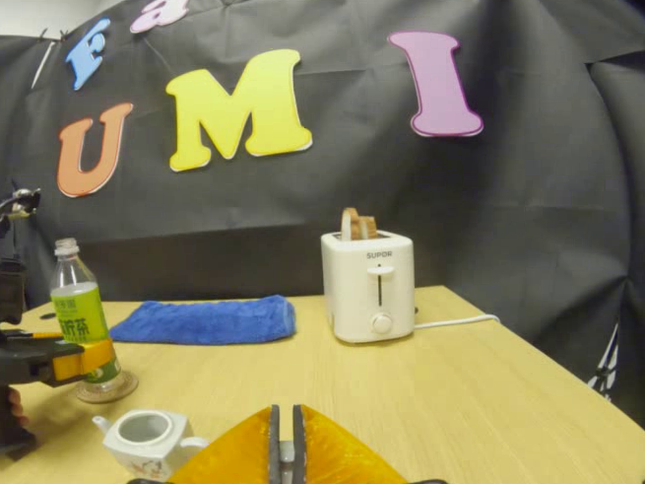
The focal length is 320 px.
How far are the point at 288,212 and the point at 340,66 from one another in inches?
16.12

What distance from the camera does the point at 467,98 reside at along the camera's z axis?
1.802 ft

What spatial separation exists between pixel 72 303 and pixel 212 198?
0.463m

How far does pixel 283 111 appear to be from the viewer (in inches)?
25.51

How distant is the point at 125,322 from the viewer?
0.513 meters

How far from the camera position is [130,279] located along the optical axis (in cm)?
71.2

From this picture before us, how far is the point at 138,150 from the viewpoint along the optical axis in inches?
27.56

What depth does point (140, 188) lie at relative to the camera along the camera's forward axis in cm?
69.7

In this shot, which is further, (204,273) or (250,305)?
(204,273)

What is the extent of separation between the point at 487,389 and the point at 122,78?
119.2cm

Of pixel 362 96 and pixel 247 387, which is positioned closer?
pixel 247 387

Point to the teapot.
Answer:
[148,437]

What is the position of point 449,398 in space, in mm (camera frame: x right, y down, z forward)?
(140, 181, 274)

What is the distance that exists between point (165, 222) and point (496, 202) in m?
0.756

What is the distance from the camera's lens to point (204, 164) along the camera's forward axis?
26.83 inches

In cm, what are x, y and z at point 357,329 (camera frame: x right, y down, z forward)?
(5.3, 14.2, 43.6)

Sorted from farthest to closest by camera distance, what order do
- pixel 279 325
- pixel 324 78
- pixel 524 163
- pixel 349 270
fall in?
pixel 324 78 → pixel 524 163 → pixel 279 325 → pixel 349 270

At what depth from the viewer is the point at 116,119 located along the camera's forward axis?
71.1 centimetres
